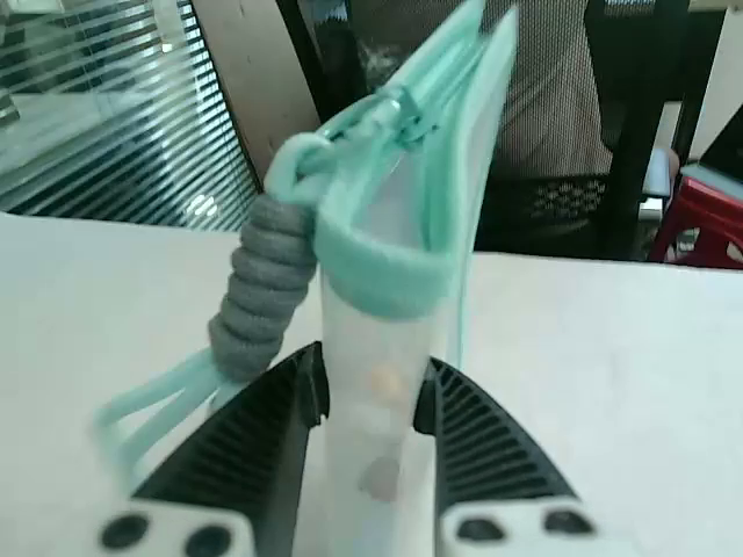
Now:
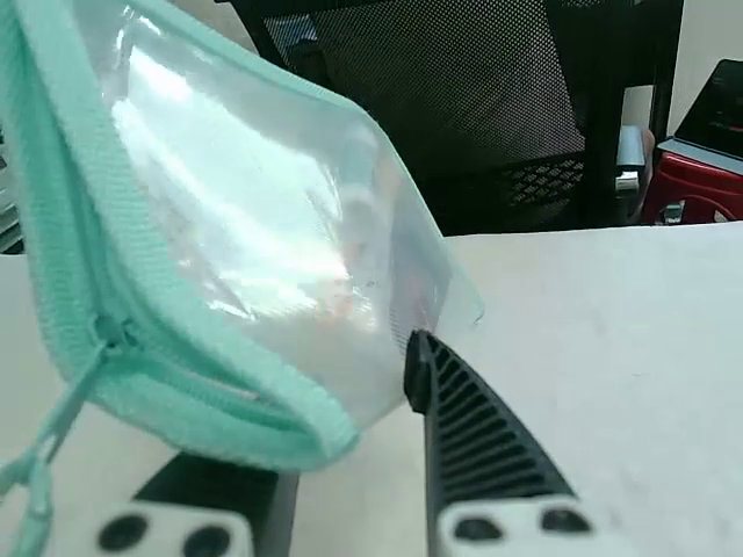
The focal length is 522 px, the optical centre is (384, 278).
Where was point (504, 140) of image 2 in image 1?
[526, 150]
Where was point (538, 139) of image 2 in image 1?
[560, 154]
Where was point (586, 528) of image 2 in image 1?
on the gripper
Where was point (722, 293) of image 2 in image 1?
out of view
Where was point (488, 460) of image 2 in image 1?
on the gripper
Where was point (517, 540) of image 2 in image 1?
on the gripper
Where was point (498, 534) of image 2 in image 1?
on the gripper
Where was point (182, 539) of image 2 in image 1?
on the gripper
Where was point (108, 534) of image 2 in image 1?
on the gripper
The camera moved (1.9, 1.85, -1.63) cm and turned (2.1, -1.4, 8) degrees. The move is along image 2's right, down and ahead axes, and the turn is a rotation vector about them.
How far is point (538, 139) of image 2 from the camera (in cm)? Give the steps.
Match in image 1: (560, 154)
Lens distortion: small
Without the rotation = (560, 154) rotated by (-2.1, 1.4, -8) degrees = (555, 149)
Shift in x = 555 - 538 = 17 px
Pixels from centre = 555 - 384 = 171 px
Depth = (focal length * move right - pixels from centre * move ahead) / shift = (522 * 1.9 - 171 * (-1.63)) / 17 = (991.8 - (-278.73)) / 17 = 1270.53 / 17 = 74.7 cm
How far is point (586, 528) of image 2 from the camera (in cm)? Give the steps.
Match in image 1: it moves with the camera, so can't triangulate
Estimated depth ≈ 7.6 cm
